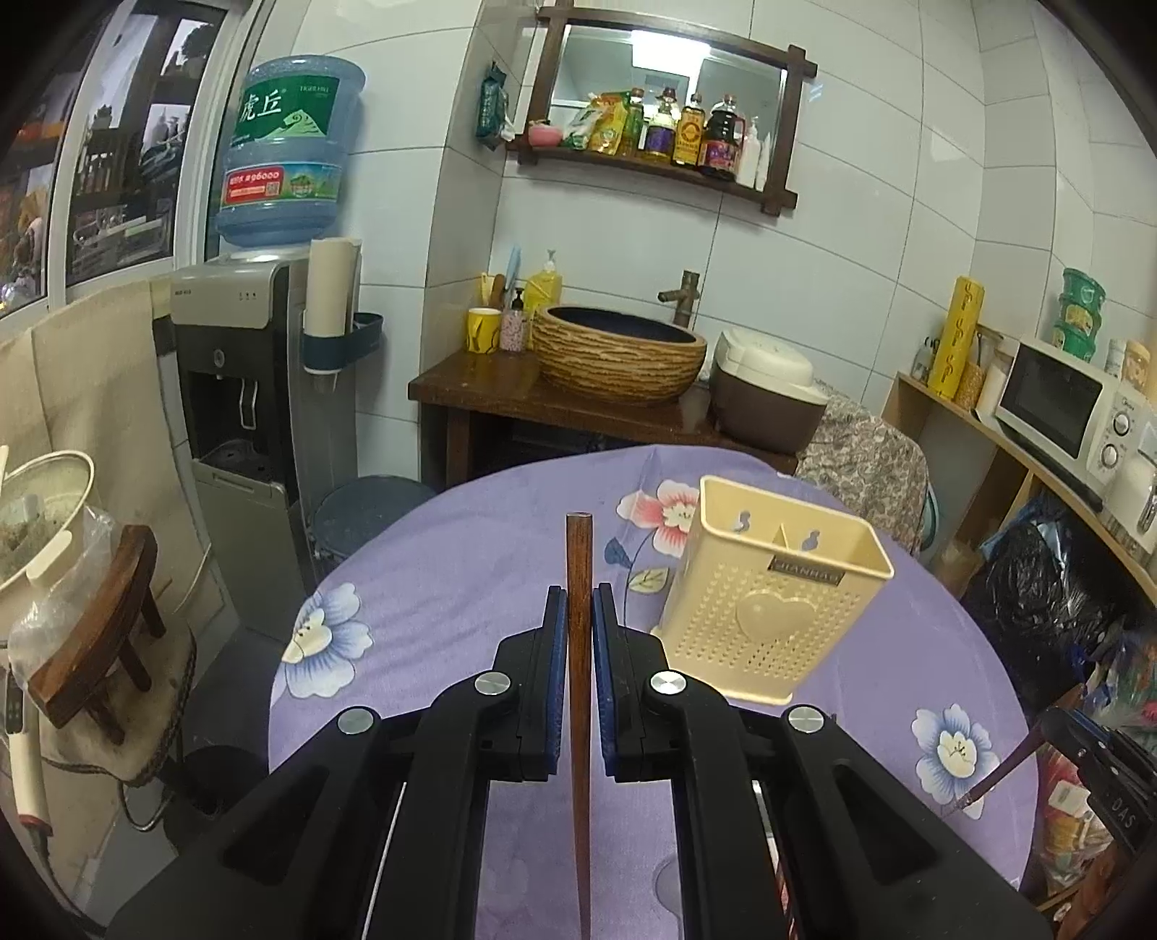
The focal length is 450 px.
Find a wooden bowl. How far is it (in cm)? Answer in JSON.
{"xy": [600, 353], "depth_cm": 78.6}
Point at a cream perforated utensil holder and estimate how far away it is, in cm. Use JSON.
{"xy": [773, 579], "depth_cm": 25.4}
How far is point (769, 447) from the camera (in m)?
0.796
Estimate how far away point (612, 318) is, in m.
1.070
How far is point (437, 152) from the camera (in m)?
0.640
